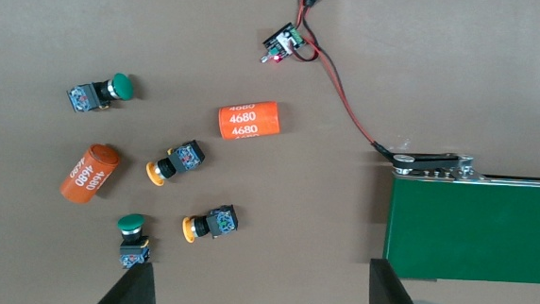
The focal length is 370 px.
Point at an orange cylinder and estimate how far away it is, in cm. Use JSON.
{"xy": [93, 168], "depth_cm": 51.4}
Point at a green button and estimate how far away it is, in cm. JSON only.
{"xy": [121, 83], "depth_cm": 50.5}
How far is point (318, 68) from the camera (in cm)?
53.0
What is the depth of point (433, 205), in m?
0.505
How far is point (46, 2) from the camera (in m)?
0.505
